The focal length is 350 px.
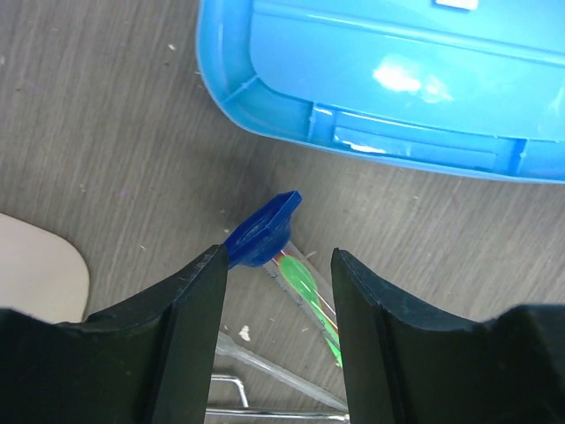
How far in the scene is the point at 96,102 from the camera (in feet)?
0.61

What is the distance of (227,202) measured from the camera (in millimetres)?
199

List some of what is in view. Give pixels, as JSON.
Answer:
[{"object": "spatula", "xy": [305, 292]}]

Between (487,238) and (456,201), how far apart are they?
3.0 centimetres

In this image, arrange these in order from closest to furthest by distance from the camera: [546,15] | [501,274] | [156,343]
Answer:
[156,343] → [546,15] → [501,274]

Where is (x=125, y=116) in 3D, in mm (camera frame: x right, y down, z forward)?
(-86, -54, 189)

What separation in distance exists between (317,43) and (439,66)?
0.06 metres

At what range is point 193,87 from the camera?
18.6 centimetres

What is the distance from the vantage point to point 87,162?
0.638 feet

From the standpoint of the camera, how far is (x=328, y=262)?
20.7 cm

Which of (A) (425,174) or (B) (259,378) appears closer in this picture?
(A) (425,174)

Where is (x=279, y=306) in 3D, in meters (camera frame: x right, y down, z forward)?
(-0.002, 0.057, 0.214)

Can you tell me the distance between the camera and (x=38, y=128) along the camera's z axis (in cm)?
19.0

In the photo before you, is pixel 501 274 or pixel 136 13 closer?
pixel 136 13

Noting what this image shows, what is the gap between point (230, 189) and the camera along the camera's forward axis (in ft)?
0.65

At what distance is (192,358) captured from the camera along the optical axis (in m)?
0.09

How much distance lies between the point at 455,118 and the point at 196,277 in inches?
6.10

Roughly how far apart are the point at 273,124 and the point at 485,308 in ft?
0.56
